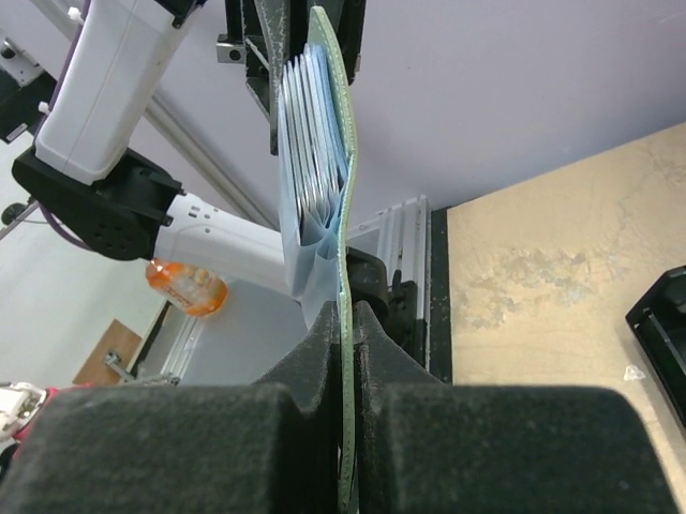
distance camera to the spot at pixel (117, 21): 280mm
the spot at pixel (172, 316) camera distance: 2932mm
farther from viewpoint the spot at pixel (13, 356) vs the spot at pixel (85, 96): the spot at pixel (13, 356)
the spot at pixel (56, 107) camera depth: 329mm
further back: the spot at pixel (540, 84) or the spot at pixel (257, 43): the spot at pixel (540, 84)
